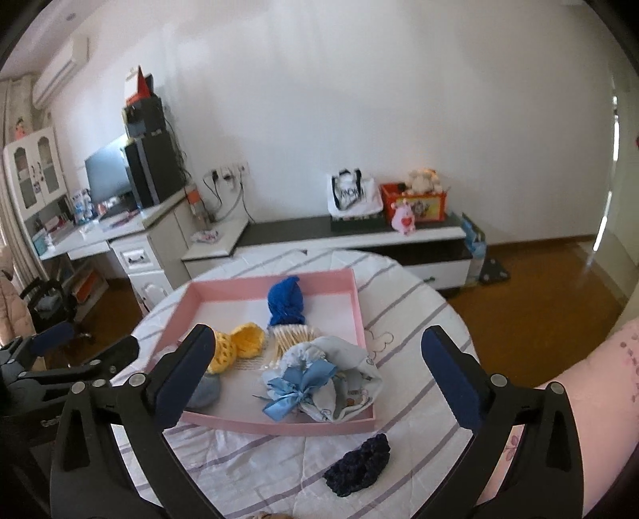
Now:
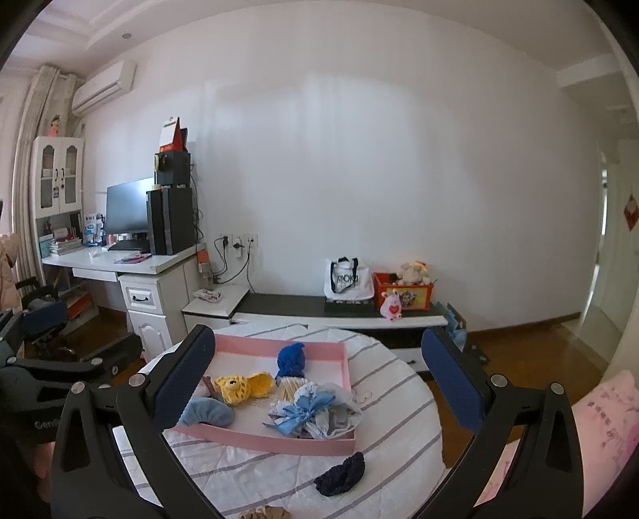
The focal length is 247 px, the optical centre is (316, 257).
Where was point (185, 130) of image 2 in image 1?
[149, 76]
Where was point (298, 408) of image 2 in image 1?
[288, 384]
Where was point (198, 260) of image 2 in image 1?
[189, 202]
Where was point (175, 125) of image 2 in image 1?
[137, 74]
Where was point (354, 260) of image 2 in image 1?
[357, 171]
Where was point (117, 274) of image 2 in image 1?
[108, 242]
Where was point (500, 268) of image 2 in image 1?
[514, 177]
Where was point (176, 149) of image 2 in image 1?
[143, 98]
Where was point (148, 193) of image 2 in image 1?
[122, 149]
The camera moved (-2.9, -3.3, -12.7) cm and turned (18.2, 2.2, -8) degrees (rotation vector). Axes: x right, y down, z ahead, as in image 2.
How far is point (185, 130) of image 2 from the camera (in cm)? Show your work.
In image 1: (149, 76)
Lens distortion: too large to triangulate
Estimated depth ≈ 130.6 cm
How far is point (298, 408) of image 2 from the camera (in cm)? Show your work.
In image 1: (288, 384)
Lens distortion: too large to triangulate
Estimated depth ≈ 28.5 cm
